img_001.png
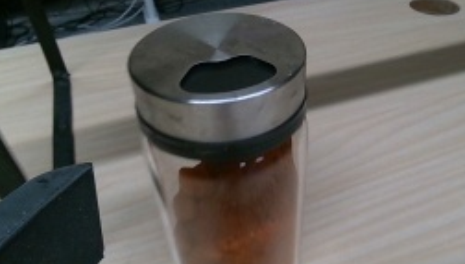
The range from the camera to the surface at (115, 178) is 0.245 m.
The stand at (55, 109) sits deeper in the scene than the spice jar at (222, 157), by 0.187 m.
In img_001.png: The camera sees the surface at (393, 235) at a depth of 0.196 m.
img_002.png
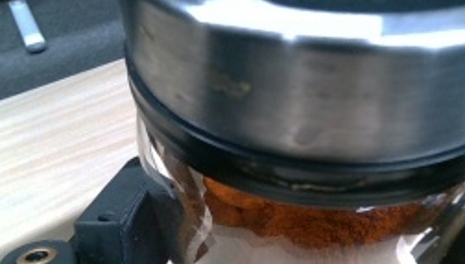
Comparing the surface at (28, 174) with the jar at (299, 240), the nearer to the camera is the jar at (299, 240).
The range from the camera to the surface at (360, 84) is 0.041 m.
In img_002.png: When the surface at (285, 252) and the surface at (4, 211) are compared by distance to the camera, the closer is the surface at (285, 252).
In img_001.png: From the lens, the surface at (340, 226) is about 0.204 m away.
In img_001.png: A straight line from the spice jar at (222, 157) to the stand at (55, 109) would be 0.228 m long.
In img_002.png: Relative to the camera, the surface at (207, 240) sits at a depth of 0.066 m.
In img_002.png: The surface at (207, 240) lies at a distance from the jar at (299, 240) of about 0.017 m.
